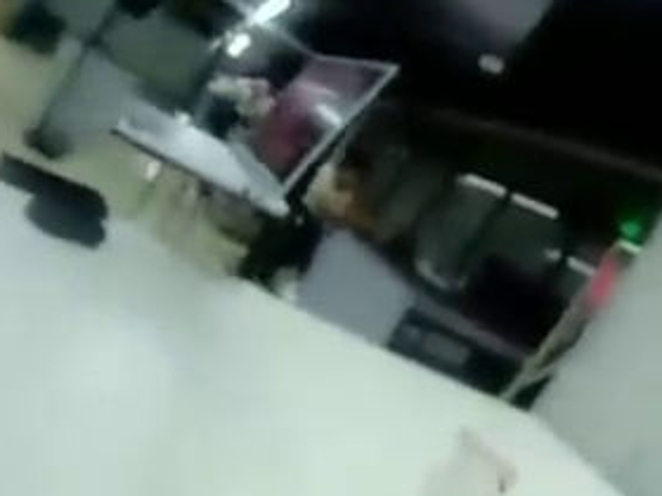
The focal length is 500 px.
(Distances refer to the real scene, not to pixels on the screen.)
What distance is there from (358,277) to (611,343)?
142.7 centimetres

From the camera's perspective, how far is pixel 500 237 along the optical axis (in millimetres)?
3526

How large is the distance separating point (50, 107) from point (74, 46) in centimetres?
46.8

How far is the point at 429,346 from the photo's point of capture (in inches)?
93.92

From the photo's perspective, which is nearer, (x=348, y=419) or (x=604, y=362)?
(x=348, y=419)

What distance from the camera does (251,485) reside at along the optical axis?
1.044ft

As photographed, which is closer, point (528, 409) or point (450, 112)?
point (528, 409)

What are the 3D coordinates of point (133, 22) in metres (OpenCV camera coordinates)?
(-1.598, -1.723, 3.405)

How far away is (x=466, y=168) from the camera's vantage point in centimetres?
394.7

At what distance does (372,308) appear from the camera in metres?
2.364

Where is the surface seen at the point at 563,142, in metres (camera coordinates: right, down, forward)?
(1.687, -0.819, 3.405)

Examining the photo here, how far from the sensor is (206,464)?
314 millimetres

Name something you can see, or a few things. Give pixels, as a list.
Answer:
- bag (474, 478)

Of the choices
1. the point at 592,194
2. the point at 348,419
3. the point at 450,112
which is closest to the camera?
the point at 348,419

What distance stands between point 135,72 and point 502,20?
3602 mm

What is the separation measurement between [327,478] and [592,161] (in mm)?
3472

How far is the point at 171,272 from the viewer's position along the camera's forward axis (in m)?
0.605

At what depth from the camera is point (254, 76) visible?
4.003 meters
